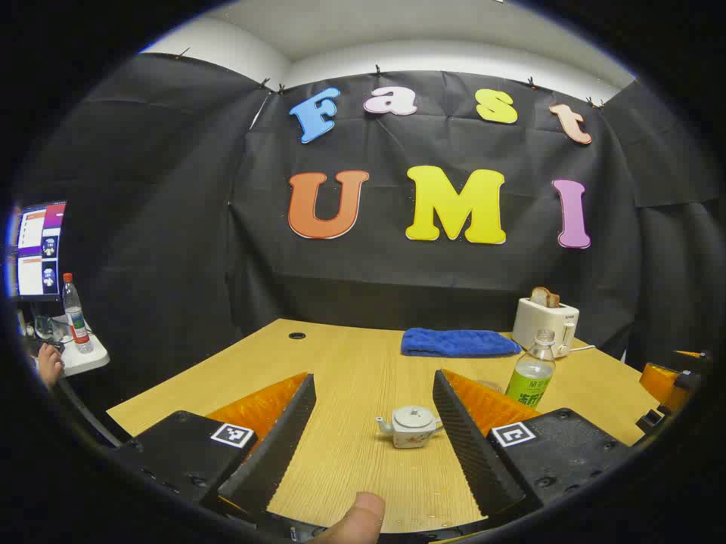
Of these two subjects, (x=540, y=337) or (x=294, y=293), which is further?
(x=294, y=293)

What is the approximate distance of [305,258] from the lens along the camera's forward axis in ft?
2.590

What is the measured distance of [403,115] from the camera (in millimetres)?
735

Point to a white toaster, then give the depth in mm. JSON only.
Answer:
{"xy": [545, 321], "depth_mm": 457}

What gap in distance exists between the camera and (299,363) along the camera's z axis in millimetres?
500

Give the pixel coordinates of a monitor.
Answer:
[38,249]

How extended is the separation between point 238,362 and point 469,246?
2.415 ft

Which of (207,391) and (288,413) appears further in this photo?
(207,391)

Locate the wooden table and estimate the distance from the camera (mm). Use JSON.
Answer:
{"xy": [344, 355], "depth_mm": 563}

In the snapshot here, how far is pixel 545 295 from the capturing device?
51.8 cm

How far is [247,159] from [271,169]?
14.3 centimetres

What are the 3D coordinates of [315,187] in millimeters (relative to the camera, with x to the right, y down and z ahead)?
(-170, -343, 801)

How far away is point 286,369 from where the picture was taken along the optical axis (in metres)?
0.468

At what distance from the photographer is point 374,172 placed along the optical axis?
76.9cm

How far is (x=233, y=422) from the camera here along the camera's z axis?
0.245ft

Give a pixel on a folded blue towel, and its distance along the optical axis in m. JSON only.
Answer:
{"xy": [459, 342], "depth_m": 0.586}

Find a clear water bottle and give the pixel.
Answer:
(532, 370)

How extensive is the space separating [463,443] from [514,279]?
2.424 feet

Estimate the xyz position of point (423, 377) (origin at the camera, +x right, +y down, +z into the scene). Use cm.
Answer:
(12.7, 25.3, 45.4)

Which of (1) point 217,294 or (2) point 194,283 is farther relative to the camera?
(1) point 217,294

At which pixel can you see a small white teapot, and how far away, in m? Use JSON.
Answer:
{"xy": [408, 427], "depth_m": 0.230}

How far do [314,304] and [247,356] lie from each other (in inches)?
13.04

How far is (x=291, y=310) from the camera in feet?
2.675
